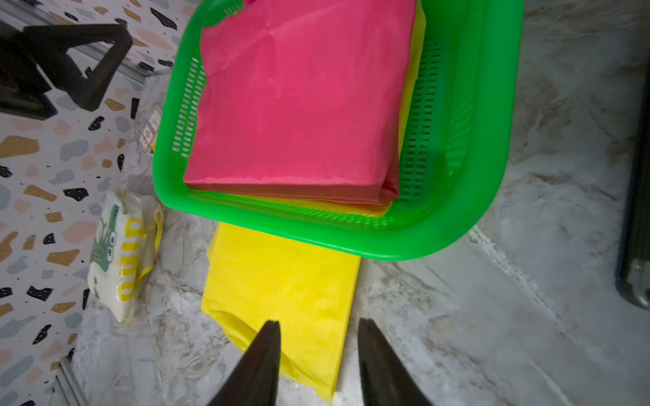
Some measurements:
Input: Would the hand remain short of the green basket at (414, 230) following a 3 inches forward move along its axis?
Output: nope
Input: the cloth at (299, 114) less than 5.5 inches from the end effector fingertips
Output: nope
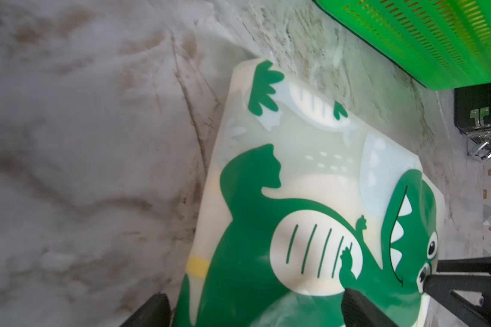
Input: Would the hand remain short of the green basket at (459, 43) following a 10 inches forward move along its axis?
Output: nope
